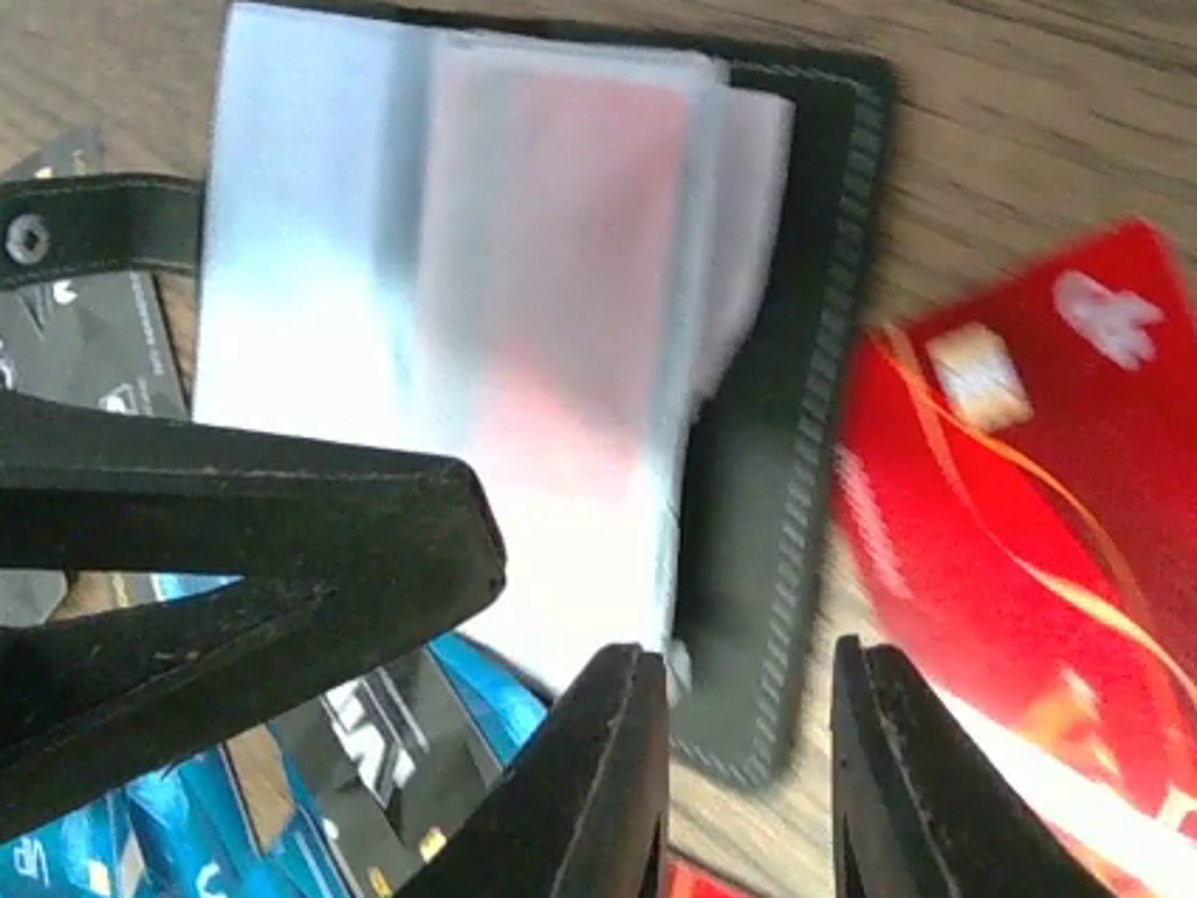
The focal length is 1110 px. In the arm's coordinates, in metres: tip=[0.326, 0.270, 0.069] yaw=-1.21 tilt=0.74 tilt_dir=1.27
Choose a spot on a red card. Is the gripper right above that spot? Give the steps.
Red card: at (1062, 518)
Where the gripper would land: (991, 584)
Offset right in the picture ≈ 0.009 m
Offset up in the picture ≈ 0.009 m
Picture right, in the arm's axes = (cos(yaw), sin(yaw)) = (cos(-1.21), sin(-1.21)) = (0.353, -0.936)
Picture up, in the arm's axes = (-sin(yaw), cos(yaw)) = (0.936, 0.353)
Move = offset right · picture right + offset up · picture up = 0.009 · (0.353, -0.936) + 0.009 · (0.936, 0.353) = (0.012, -0.005) m
New position = tip + move = (0.326, 0.270) + (0.012, -0.005) = (0.338, 0.265) m
Length of the move = √(0.012² + (-0.005)²) = 0.013 m
Lined up (within 0.02 m)? 0.013 < 0.02, so yes
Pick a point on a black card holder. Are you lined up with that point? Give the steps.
Black card holder: at (763, 439)
Where the gripper would land: (991, 584)
Offset right in the picture ≈ -0.031 m
Offset up in the picture ≈ 0.017 m
Picture right, in the arm's axes = (cos(yaw), sin(yaw)) = (cos(-1.21), sin(-1.21)) = (0.353, -0.936)
Picture up, in the arm's axes = (-sin(yaw), cos(yaw)) = (0.936, 0.353)
Move = offset right · picture right + offset up · picture up = -0.031 · (0.353, -0.936) + 0.017 · (0.936, 0.353) = (0.005, 0.035) m
New position = tip + move = (0.326, 0.270) + (0.005, 0.035) = (0.331, 0.305) m
Length of the move = √(0.005² + 0.035²) = 0.035 m
Lined up (within 0.02 m)? 0.035 ≥ 0.02, so no
